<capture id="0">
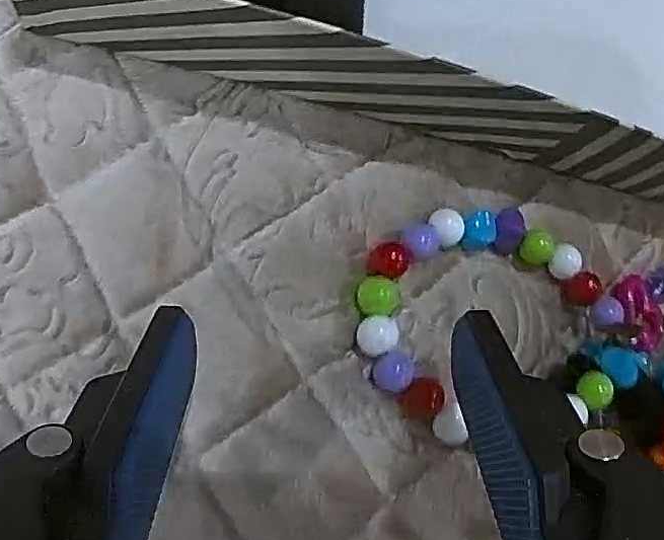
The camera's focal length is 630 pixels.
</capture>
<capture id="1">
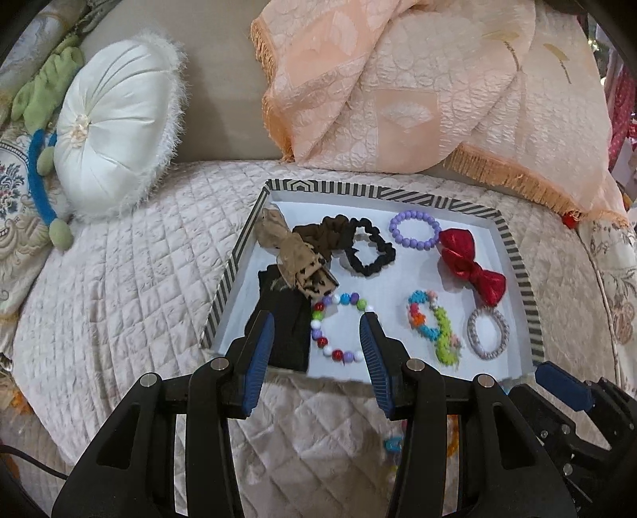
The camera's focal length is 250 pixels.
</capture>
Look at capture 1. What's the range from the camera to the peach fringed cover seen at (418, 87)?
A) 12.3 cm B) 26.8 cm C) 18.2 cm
B) 26.8 cm
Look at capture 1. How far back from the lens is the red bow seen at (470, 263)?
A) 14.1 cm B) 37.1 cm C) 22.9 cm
C) 22.9 cm
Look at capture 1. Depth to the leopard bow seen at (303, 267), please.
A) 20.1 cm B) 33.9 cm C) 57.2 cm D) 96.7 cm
A) 20.1 cm
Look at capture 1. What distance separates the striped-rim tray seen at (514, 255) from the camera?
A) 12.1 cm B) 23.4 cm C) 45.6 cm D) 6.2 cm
B) 23.4 cm
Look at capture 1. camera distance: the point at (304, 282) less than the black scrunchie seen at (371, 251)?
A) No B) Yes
B) Yes
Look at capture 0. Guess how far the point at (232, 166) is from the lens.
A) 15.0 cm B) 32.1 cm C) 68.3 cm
A) 15.0 cm
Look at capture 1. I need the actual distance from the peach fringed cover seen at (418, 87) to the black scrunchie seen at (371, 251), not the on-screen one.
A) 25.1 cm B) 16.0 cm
A) 25.1 cm
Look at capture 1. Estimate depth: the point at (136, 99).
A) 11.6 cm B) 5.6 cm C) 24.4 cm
C) 24.4 cm
